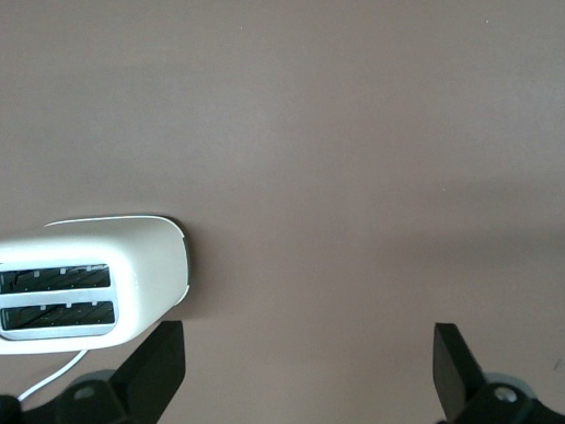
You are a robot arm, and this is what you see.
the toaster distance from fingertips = 43.4cm
